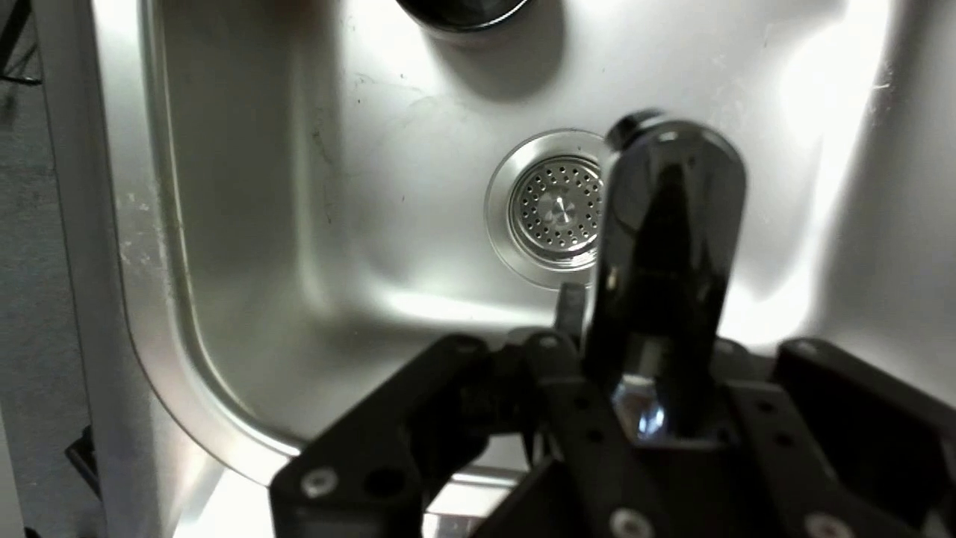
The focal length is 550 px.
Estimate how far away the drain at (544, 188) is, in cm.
42.2
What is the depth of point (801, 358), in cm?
12.0
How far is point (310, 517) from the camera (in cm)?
7.8
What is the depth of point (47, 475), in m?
1.50
